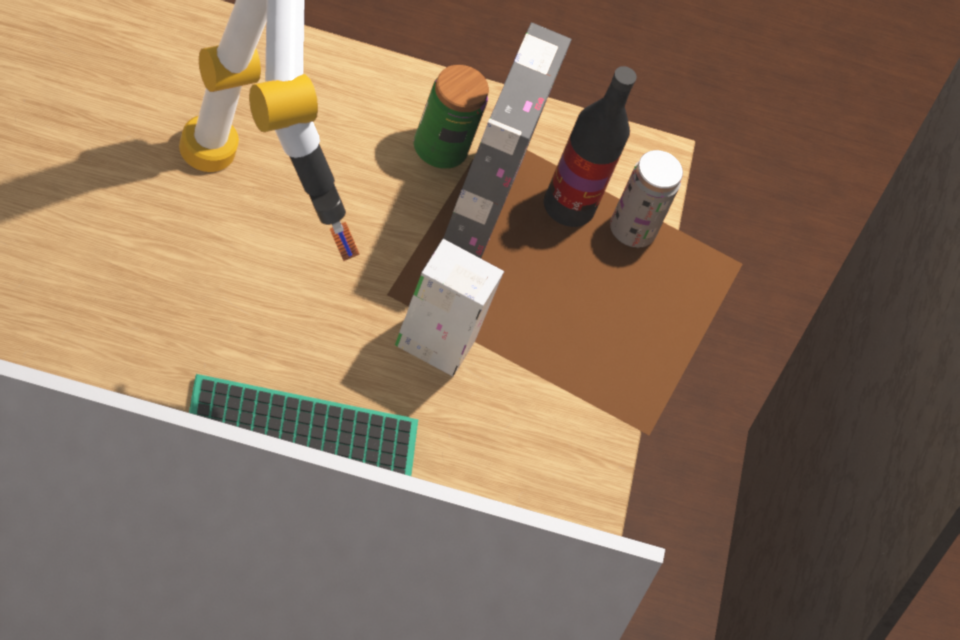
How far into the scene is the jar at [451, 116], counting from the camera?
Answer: About 4.42 m.
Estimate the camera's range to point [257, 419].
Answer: About 4.20 m.
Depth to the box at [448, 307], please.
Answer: About 4.22 m.
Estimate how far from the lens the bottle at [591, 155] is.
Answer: About 4.38 m.
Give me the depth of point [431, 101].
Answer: About 4.43 m.
